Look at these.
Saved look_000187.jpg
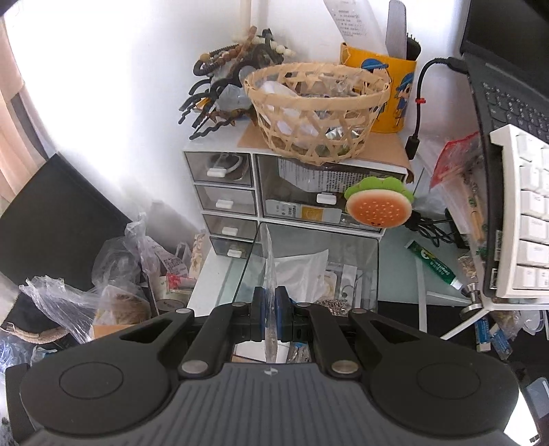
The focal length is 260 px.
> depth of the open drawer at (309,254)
around 330 millimetres
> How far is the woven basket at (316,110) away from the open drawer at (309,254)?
around 211 millimetres
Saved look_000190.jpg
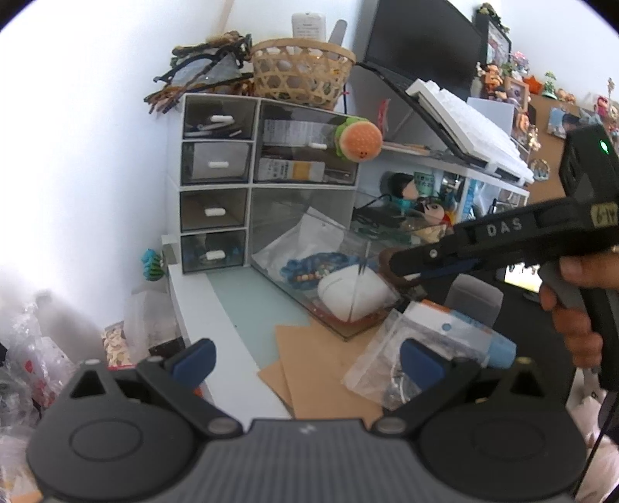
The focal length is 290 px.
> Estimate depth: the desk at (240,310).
around 249 millimetres
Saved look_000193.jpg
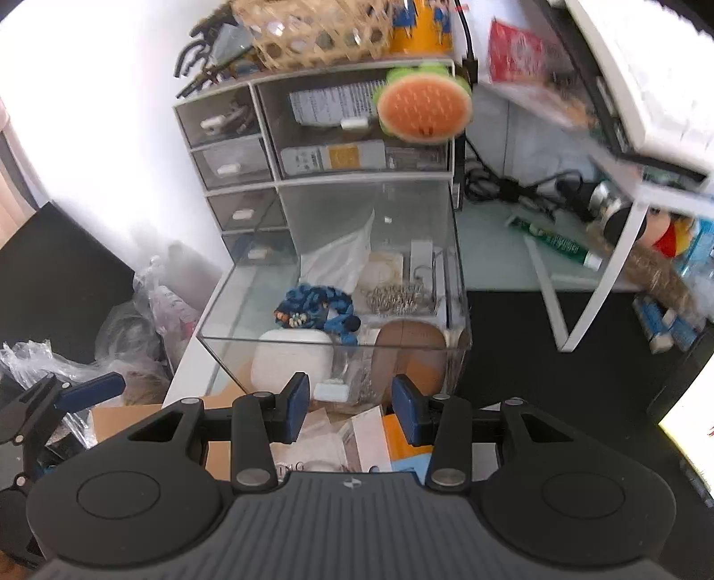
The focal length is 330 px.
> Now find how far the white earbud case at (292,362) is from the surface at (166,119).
around 420 millimetres
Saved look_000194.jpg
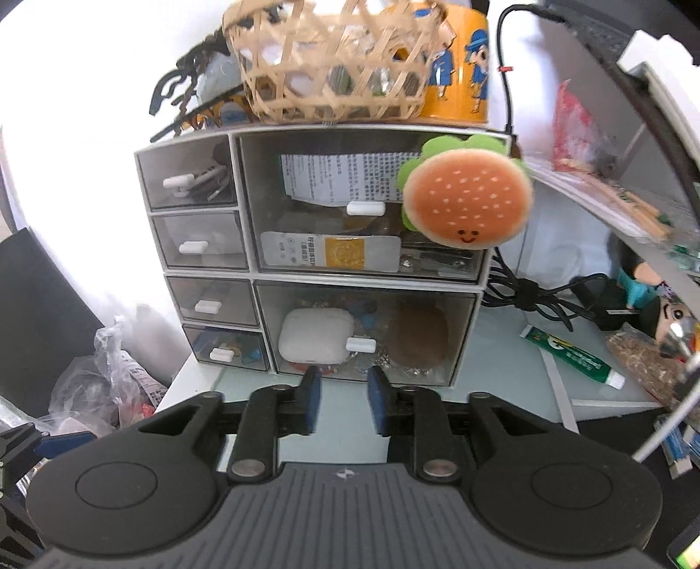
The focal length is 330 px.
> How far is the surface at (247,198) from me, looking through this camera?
around 177 millimetres
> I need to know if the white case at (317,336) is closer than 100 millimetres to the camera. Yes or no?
no
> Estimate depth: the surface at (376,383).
around 107 millimetres
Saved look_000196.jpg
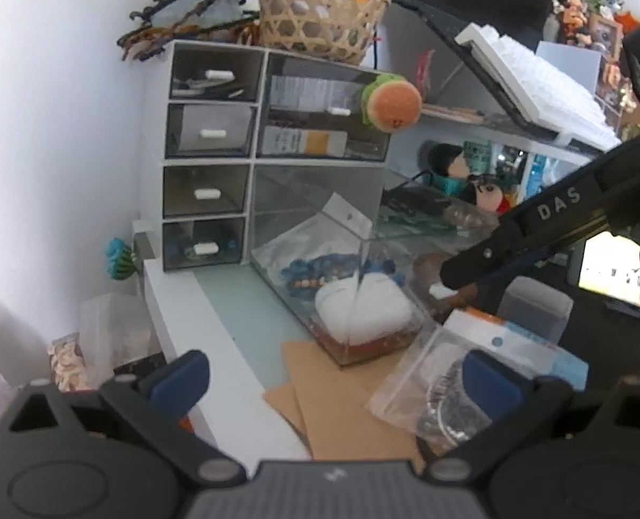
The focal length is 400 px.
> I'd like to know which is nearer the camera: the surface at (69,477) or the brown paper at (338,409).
the surface at (69,477)
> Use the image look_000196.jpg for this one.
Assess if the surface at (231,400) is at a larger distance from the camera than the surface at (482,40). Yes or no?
no
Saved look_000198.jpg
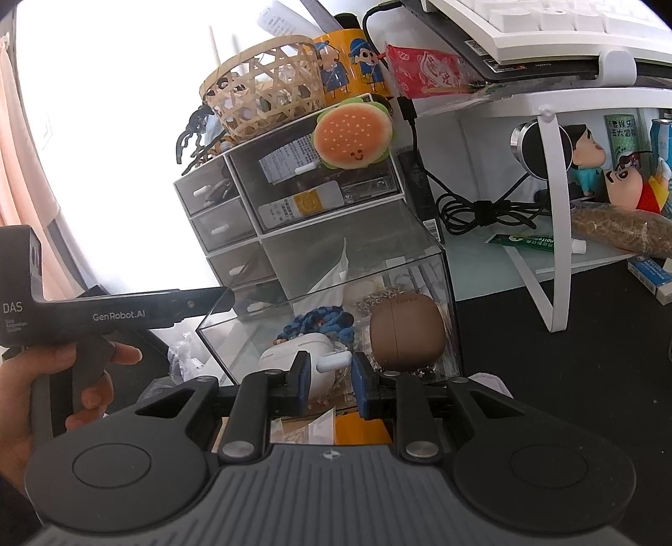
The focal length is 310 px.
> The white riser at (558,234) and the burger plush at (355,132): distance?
around 155 millimetres
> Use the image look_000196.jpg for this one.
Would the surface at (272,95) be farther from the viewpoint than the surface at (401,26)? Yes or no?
no
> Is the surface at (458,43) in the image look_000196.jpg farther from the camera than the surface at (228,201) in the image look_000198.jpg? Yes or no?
yes
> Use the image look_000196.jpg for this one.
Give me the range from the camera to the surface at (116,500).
around 47 millimetres
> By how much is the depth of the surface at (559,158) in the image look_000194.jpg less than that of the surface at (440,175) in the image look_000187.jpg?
70 millimetres
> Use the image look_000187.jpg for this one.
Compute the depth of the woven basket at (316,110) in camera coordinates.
around 151 millimetres
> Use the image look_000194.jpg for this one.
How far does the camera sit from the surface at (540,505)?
around 38 millimetres
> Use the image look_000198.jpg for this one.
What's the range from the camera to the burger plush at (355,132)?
around 210 millimetres
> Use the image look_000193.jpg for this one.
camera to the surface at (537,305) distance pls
around 256 millimetres
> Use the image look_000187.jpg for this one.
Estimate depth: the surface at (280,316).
around 98 millimetres
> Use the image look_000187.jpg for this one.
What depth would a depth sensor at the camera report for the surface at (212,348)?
around 63 millimetres
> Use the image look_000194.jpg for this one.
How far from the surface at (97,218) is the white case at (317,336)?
around 428 millimetres
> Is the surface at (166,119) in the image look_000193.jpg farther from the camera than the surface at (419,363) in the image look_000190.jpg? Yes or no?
yes
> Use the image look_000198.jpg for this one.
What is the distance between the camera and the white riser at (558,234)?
around 138 millimetres
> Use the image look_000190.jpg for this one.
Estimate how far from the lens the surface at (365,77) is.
around 441 millimetres
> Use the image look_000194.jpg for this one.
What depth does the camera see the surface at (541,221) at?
around 303 millimetres
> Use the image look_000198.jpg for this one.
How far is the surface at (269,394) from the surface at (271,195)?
around 237 millimetres
